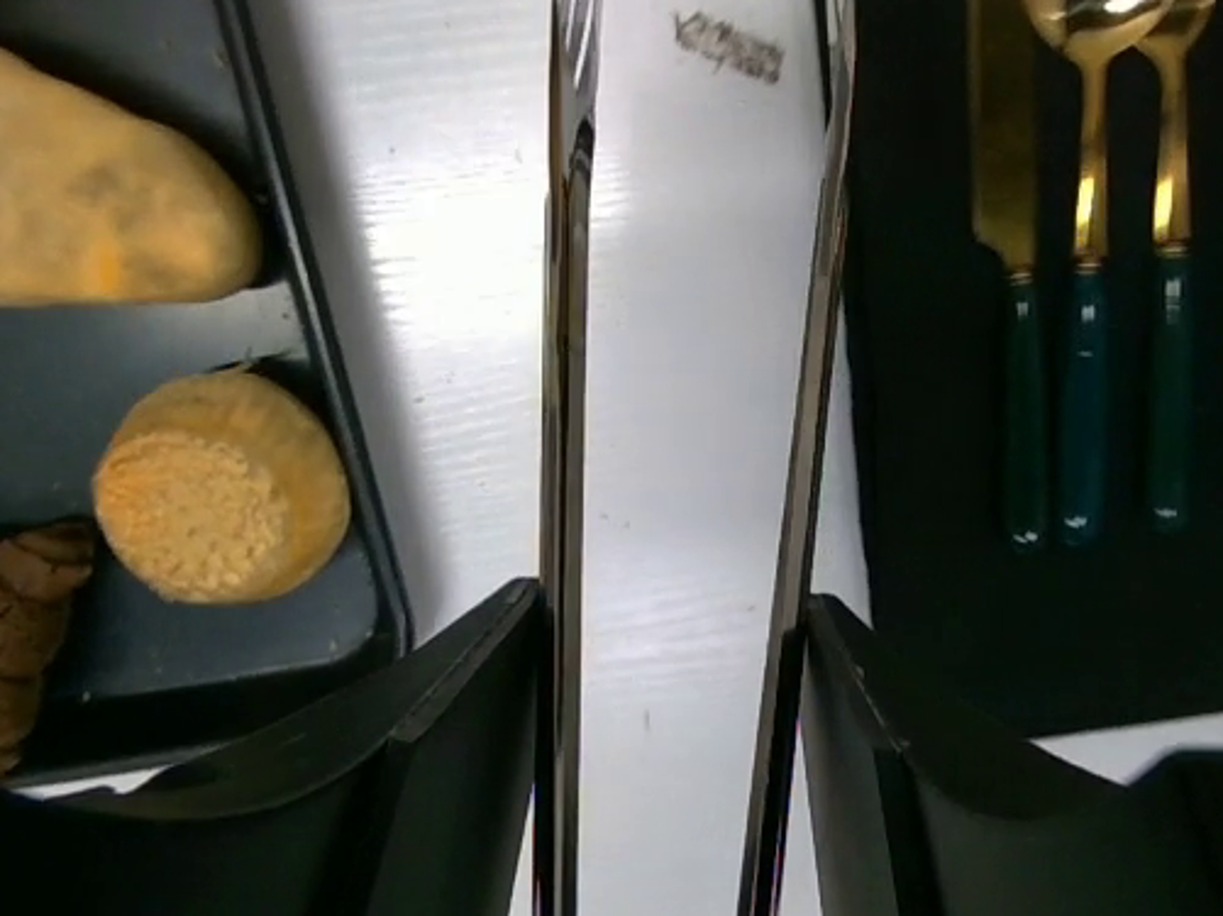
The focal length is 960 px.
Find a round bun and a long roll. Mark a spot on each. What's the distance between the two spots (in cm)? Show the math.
Round bun: at (220, 482), depth ≈ 24.6 cm
Long roll: at (74, 199), depth ≈ 22.9 cm
Gap in the image plane ≈ 7.3 cm
Depth gap = 24.6 - 22.9 = 1.7 cm
Total distance = √(gap in the image plane² + depth gap²) = √(7.3² + 1.7²) = 7.5 cm
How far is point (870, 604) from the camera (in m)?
0.305
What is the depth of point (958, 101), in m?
0.255
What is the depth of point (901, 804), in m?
0.072
